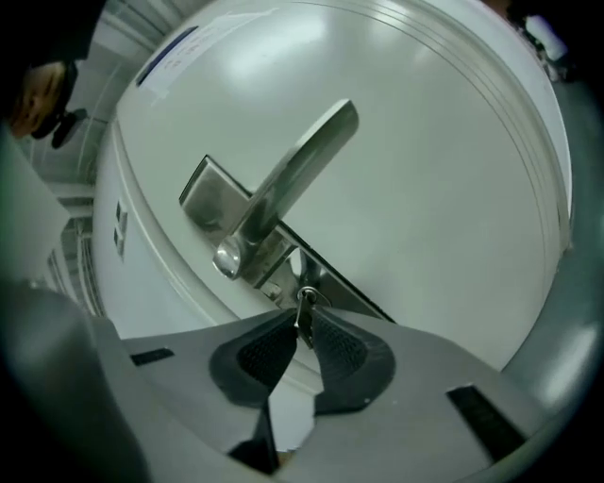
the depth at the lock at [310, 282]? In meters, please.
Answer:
0.138
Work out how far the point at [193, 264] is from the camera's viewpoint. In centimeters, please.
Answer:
16.4
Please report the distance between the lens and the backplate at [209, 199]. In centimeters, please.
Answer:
14.4
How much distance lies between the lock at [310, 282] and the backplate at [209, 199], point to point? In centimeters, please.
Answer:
14.5
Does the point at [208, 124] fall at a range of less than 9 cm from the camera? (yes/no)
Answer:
No.
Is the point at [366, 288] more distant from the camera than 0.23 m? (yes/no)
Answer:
No.
